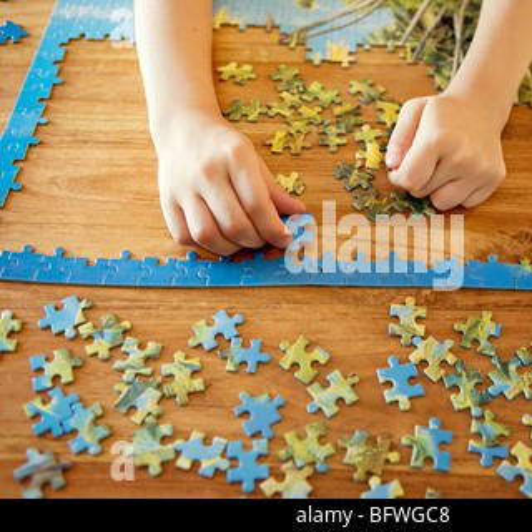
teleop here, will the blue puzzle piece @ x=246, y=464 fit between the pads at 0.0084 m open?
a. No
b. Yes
a. No
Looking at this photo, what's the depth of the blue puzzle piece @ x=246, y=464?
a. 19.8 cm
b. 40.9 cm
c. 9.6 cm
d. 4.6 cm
b. 40.9 cm
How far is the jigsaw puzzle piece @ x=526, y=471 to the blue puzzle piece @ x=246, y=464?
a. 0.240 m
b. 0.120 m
b. 0.120 m
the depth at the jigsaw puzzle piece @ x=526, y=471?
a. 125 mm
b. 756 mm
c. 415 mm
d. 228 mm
c. 415 mm
